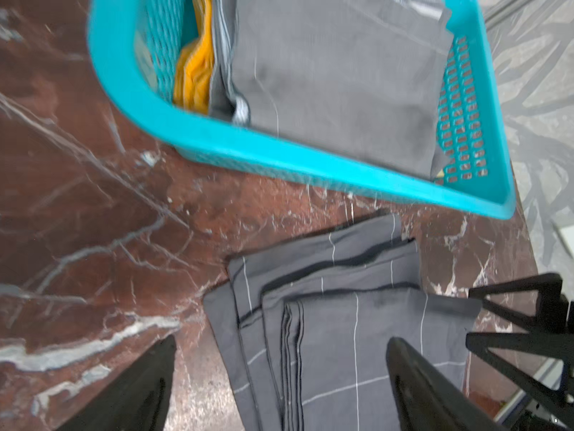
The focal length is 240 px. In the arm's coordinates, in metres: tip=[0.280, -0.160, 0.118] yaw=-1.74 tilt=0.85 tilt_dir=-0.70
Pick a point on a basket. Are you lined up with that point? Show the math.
Basket: pixel (138, 36)
Spot straight below the gripper: (211, 314)
Error right in the image ≈ -0.063 m
Error up in the image ≈ 0.117 m
Image right, in the arm's axes = (cos(yaw), sin(yaw)) = (cos(-1.74), sin(-1.74)) = (-0.168, -0.986)
Image up, in the arm's axes = (-sin(yaw), cos(yaw)) = (0.986, -0.168)
Move = error right * image right + error up * image up = -0.063 * (-0.168, -0.986) + 0.117 * (0.986, -0.168) = (0.126, 0.042) m
New position = tip + move = (0.280, -0.160) + (0.126, 0.042) = (0.406, -0.118) m
Length of the move = sqrt(0.126^2 + 0.042^2) = 0.133 m
Lined up (within 0.02 m)? 0.133 >= 0.02, so no
